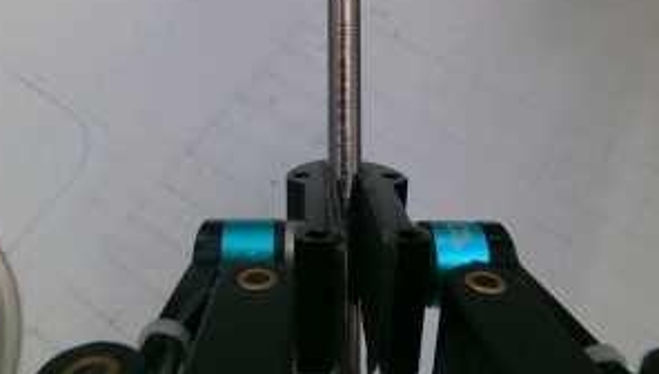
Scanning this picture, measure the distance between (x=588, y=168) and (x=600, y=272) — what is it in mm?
52

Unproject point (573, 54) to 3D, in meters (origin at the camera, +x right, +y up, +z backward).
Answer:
(0.132, 0.072, -0.270)

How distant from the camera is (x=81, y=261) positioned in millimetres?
196

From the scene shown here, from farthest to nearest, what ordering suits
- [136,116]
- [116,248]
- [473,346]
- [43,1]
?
[43,1]
[136,116]
[116,248]
[473,346]

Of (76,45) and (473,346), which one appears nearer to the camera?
(473,346)

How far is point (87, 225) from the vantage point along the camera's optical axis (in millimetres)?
203

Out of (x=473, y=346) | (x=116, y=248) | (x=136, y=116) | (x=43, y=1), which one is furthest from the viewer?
(x=43, y=1)

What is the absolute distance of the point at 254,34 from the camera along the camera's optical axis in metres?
0.257

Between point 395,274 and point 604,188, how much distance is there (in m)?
0.204

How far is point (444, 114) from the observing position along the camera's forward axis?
245 mm

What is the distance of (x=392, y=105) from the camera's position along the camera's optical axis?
0.245 metres

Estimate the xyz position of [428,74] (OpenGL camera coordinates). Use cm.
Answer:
(5.1, 5.9, -25.5)

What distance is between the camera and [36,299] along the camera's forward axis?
0.618 ft

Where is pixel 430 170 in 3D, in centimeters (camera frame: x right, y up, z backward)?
(4.7, 0.8, -23.1)

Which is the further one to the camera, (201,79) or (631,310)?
(201,79)

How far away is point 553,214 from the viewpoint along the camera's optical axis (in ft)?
0.745

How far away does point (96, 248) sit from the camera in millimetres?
199

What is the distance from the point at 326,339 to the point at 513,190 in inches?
7.07

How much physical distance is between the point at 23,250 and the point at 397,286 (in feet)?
0.614

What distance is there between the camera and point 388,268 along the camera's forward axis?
7.1 centimetres

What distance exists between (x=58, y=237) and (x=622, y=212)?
253 mm

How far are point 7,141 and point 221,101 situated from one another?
0.102m

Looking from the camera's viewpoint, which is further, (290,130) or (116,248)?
(290,130)
